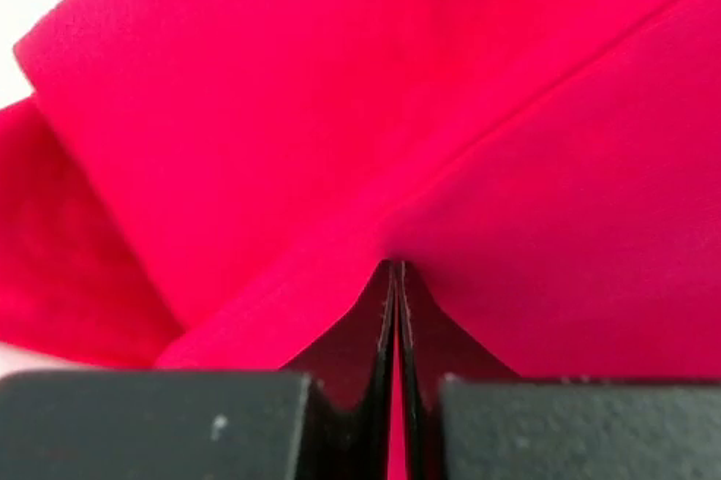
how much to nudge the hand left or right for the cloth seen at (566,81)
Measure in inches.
Should be 1.5 in to the right.
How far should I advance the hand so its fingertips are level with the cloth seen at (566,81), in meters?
0.018 m forward.
